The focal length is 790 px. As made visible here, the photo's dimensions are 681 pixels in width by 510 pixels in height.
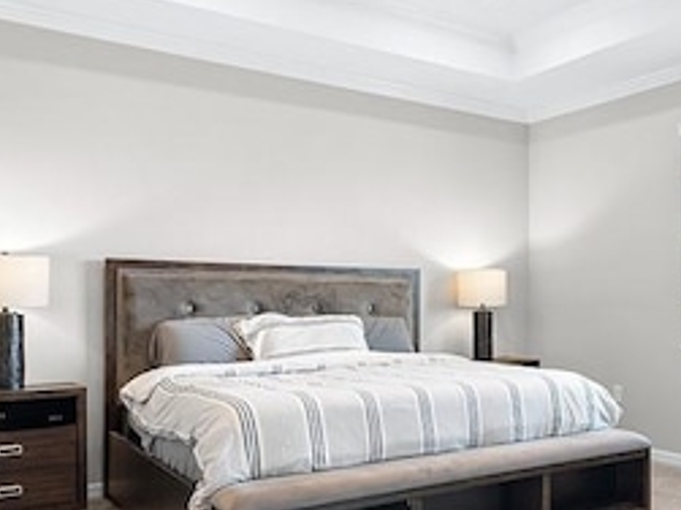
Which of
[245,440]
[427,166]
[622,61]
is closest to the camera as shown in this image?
[245,440]

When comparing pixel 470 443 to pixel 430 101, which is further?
pixel 430 101

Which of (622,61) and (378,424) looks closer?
(378,424)

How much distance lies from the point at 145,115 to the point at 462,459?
9.67 feet

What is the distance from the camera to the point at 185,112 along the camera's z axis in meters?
5.14

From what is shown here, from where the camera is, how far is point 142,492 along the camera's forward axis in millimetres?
3890

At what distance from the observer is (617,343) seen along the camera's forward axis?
5.25m

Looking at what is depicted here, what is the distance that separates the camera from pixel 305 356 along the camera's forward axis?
4433 millimetres

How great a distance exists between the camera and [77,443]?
13.8ft

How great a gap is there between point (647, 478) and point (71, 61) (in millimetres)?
3774

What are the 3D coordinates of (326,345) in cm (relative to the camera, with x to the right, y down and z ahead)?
(-5, 53, 464)

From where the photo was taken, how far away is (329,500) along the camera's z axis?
2.74 meters

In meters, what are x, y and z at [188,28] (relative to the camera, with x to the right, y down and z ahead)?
(-0.77, -1.23, 4.94)

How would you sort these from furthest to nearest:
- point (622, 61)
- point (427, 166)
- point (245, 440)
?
point (427, 166) > point (622, 61) > point (245, 440)

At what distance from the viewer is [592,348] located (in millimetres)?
5478

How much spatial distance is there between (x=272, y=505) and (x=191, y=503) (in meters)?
0.38

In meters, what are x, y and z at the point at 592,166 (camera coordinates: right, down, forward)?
(1.84, -0.65, 5.59)

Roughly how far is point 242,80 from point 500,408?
114 inches

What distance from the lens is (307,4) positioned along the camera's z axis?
491 cm

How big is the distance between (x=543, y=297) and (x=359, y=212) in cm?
161

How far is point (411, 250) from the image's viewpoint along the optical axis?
5756mm

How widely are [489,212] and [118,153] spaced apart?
2592mm

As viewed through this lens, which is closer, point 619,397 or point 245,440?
point 245,440
